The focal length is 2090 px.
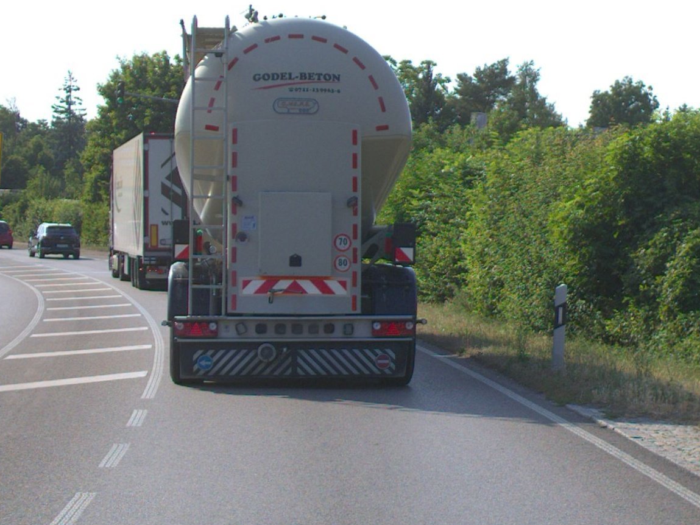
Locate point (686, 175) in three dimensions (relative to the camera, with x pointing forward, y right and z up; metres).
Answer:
(29.48, 4.77, 1.23)

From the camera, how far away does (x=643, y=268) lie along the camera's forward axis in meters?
29.4

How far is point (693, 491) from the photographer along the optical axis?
1299 cm

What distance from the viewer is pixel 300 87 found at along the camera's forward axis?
68.9 feet

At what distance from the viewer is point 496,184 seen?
4325 cm

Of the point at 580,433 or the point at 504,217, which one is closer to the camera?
the point at 580,433

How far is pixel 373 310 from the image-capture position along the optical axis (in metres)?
20.8

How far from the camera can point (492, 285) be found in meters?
40.4

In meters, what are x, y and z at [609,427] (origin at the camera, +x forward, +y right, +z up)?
(17.30, 2.16, -1.37)

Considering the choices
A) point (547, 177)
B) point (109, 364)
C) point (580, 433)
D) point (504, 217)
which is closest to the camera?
point (580, 433)

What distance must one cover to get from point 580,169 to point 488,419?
47.8 ft

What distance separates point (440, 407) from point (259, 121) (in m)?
3.76

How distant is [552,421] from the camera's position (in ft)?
58.6

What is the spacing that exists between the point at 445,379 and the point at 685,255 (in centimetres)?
670

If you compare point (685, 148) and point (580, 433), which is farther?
point (685, 148)

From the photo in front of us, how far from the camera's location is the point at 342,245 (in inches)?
815

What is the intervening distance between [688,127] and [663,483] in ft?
55.2

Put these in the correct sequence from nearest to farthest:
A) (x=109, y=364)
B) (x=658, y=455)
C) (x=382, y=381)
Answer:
(x=658, y=455), (x=382, y=381), (x=109, y=364)

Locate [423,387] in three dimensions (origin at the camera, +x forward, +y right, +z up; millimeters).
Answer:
(21327, 751, -1264)

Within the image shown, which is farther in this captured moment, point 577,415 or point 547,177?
point 547,177

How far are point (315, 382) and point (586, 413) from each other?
157 inches

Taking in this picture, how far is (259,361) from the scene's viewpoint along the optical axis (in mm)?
20692

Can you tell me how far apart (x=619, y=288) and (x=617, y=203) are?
124cm
